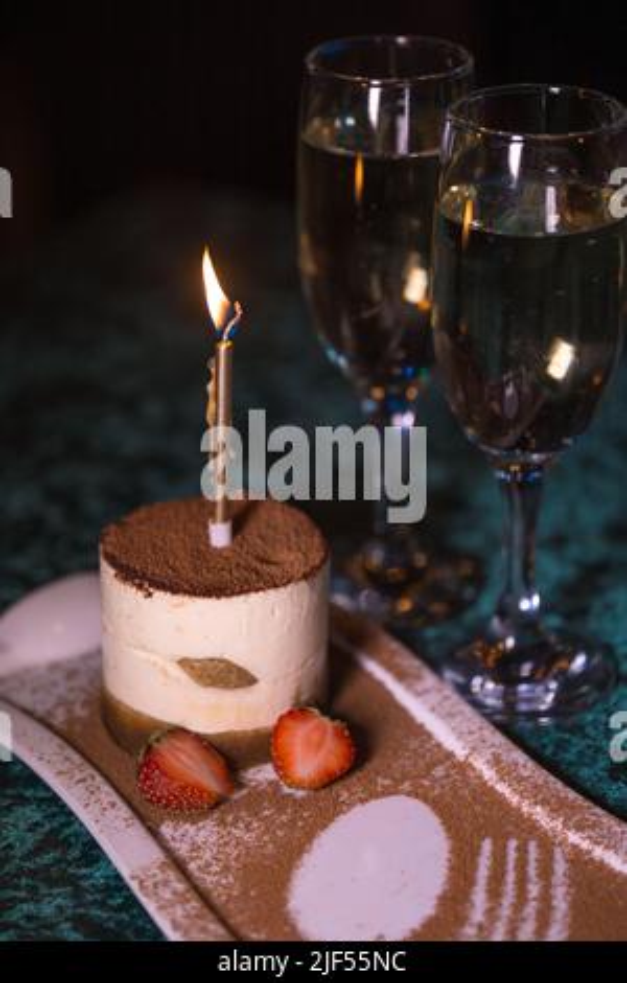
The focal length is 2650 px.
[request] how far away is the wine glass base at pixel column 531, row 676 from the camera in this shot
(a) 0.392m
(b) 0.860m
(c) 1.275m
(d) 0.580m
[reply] (b)
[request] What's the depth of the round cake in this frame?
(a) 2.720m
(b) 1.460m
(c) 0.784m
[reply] (c)
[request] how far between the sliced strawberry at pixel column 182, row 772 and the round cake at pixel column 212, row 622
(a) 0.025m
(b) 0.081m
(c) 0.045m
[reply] (c)
